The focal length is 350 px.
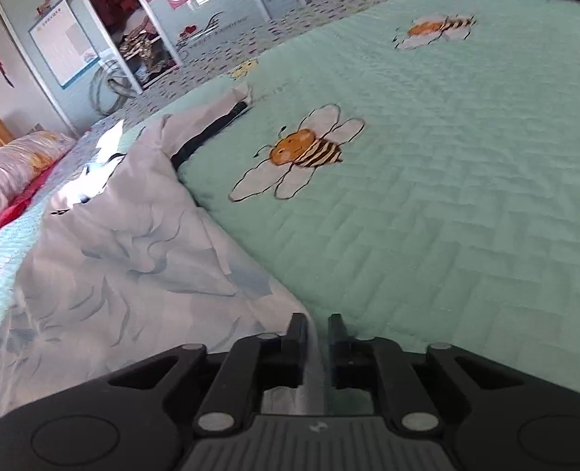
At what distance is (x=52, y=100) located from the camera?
2.093m

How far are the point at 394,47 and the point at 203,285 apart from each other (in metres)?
0.434

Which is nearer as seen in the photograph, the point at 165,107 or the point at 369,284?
the point at 369,284

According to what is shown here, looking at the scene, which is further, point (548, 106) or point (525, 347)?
point (548, 106)

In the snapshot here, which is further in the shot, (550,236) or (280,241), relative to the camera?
(280,241)

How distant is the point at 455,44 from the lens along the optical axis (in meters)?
0.366

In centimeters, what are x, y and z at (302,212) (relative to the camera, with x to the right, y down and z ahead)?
(0.9, -1.6, 24.2)

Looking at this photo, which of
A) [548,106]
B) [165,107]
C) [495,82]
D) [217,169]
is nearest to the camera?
[548,106]

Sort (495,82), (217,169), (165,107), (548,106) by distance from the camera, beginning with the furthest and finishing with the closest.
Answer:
1. (165,107)
2. (217,169)
3. (495,82)
4. (548,106)

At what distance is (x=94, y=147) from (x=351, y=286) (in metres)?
1.156

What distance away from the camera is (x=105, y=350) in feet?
0.687

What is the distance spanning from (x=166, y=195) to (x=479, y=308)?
0.293 metres

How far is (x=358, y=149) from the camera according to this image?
0.270m

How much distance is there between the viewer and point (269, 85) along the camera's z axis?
1.758ft

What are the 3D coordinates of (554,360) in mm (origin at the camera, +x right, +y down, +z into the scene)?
(103, 50, 101)

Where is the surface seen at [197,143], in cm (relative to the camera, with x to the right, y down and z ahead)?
(-12.8, -12.6, 45.7)

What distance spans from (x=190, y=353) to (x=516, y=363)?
120 mm

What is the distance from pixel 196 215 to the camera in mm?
269

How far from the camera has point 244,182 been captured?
12.33 inches

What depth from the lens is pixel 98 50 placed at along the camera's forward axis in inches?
77.19

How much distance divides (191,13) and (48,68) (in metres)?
1.202

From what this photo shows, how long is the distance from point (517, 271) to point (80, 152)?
1.454 meters

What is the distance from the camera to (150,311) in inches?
8.53
